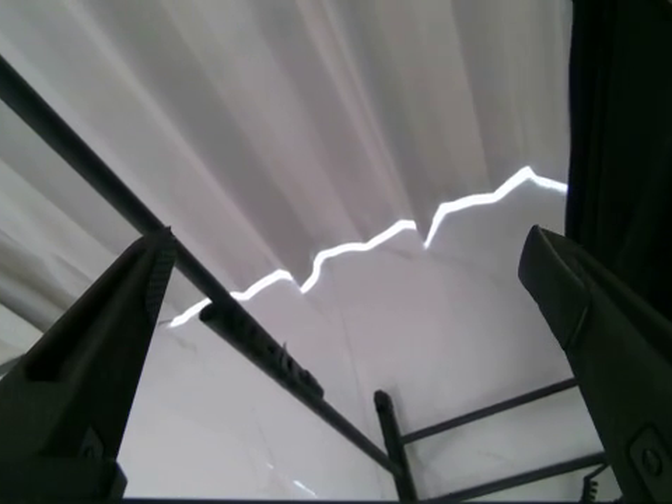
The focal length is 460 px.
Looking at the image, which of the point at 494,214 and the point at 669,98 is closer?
the point at 669,98

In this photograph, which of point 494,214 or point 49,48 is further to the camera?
point 494,214

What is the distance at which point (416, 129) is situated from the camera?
122.6 centimetres

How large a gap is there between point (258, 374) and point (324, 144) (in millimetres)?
680

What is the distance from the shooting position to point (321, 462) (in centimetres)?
110.0

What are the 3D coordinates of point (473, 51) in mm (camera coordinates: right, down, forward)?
(325, -475, 1092)

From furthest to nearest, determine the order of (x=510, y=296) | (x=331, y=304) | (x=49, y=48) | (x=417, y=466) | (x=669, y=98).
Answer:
(x=331, y=304), (x=510, y=296), (x=417, y=466), (x=49, y=48), (x=669, y=98)

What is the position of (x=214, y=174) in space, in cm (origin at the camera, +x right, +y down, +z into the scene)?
(-32.0, -20.4, 118.6)

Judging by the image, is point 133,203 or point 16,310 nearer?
point 133,203

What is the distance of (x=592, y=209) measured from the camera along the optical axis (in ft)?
1.63

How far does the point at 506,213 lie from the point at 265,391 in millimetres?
870

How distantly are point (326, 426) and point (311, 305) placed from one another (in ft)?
1.26

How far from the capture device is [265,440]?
46.64 inches

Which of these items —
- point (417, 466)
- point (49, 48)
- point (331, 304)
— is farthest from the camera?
point (331, 304)

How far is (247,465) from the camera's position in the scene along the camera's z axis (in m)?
1.16

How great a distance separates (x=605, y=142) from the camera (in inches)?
16.90

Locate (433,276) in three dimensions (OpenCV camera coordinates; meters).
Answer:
(0.277, 0.072, 1.326)

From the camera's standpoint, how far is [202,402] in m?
1.33

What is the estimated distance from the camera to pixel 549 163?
138.7cm

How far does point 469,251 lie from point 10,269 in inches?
53.40

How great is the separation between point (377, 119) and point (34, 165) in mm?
854

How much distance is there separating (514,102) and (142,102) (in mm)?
937

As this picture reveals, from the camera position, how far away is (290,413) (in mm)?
1208
